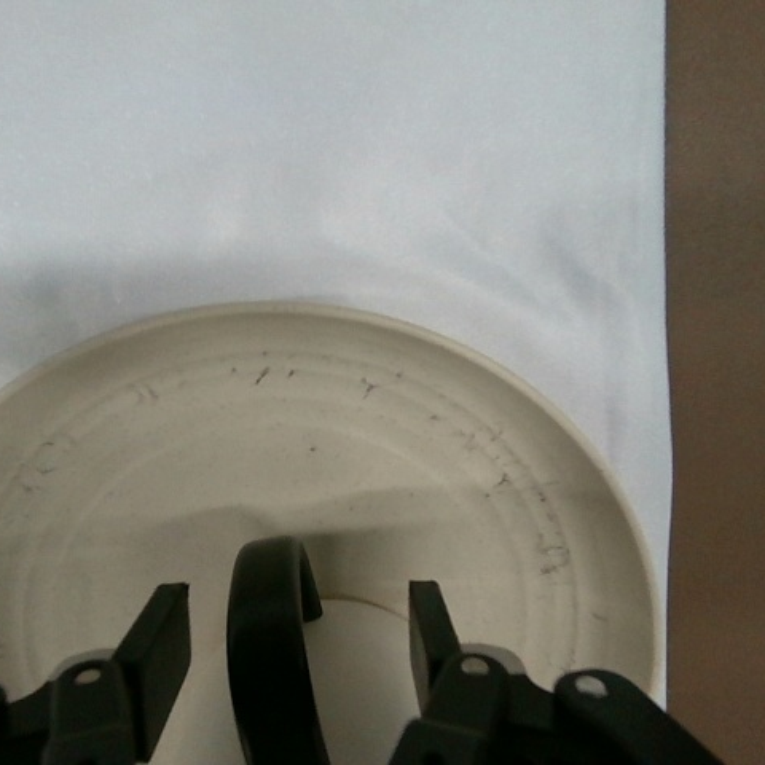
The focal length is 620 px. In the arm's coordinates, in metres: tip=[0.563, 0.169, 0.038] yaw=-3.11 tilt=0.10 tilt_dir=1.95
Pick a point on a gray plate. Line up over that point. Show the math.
Gray plate: pixel (271, 432)
Where the gripper would land: (297, 609)
Offset right in the image ≈ -0.007 m
Offset up in the image ≈ 0.040 m
Image right, in the arm's axes = (cos(yaw), sin(yaw)) = (cos(-3.11), sin(-3.11)) = (-1.000, -0.032)
Image up, in the arm's axes = (-sin(yaw), cos(yaw)) = (0.032, -1.000)
Move = offset right × image right + offset up × image up = -0.007 × (-1.000, -0.032) + 0.040 × (0.032, -1.000) = (0.008, -0.040) m
New position = tip + move = (0.563, 0.169) + (0.008, -0.040) = (0.571, 0.129) m
Length of the move = √(0.008² + (-0.040)²) = 0.041 m
Lined up before moving (within 0.02 m)? 0.041 ≥ 0.02, so no
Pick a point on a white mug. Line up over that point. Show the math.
White mug: pixel (360, 638)
Where the gripper would land: (297, 609)
Offset right in the image ≈ 0.018 m
Offset up in the image ≈ -0.015 m
Image right, in the arm's axes = (cos(yaw), sin(yaw)) = (cos(-3.11), sin(-3.11)) = (-1.000, -0.032)
Image up, in the arm's axes = (-sin(yaw), cos(yaw)) = (0.032, -1.000)
Move = offset right × image right + offset up × image up = 0.018 × (-1.000, -0.032) + (-0.015) × (0.032, -1.000) = (-0.018, 0.014) m
New position = tip + move = (0.563, 0.169) + (-0.018, 0.014) = (0.545, 0.183) m
Length of the move = √((-0.018)² + 0.014²) = 0.023 m
Lined up before moving (within 0.02 m)? 0.023 ≥ 0.02, so no
